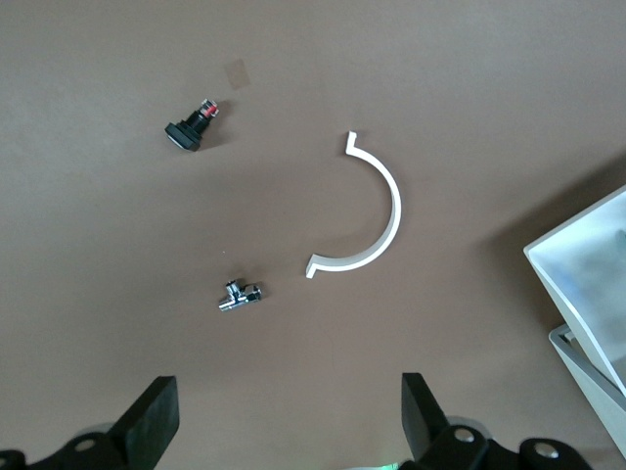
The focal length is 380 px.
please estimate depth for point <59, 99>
44.8 centimeters
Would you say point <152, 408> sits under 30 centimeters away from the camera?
yes
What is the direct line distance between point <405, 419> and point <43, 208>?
53.9 centimeters
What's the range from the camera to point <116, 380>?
58.6 centimeters
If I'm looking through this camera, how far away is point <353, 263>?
49.8 centimeters
